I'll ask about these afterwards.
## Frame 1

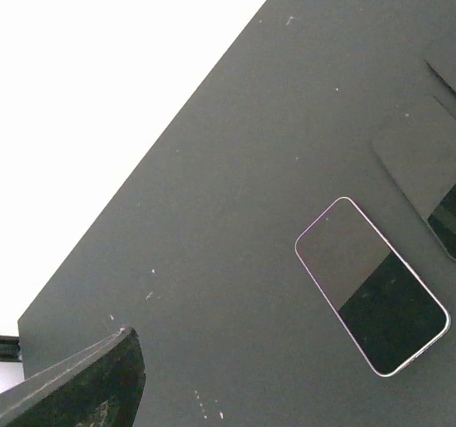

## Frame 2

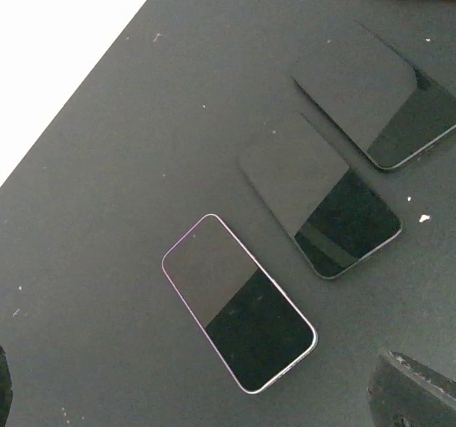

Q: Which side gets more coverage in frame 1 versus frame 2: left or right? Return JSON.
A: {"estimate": "left"}
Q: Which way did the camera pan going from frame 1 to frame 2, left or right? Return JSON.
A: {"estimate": "right"}
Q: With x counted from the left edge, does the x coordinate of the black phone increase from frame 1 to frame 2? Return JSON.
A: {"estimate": "no"}
